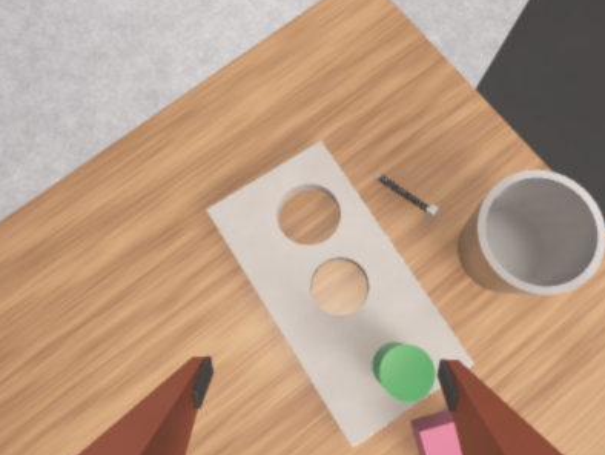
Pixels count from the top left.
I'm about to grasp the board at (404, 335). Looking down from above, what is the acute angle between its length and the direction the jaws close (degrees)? 56
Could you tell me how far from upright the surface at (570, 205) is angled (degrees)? 4
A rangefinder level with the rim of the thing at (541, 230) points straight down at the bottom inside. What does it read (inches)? 1.7
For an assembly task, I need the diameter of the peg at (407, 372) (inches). 1.1
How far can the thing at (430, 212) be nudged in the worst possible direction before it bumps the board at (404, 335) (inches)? 0.6
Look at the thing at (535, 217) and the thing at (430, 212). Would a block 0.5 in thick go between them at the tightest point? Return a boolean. true
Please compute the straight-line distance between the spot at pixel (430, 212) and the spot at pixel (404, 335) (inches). 3.0
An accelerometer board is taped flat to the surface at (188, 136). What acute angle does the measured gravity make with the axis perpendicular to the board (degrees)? 0
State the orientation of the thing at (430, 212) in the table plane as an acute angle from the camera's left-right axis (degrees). 36
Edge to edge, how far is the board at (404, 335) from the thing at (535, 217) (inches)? 1.1
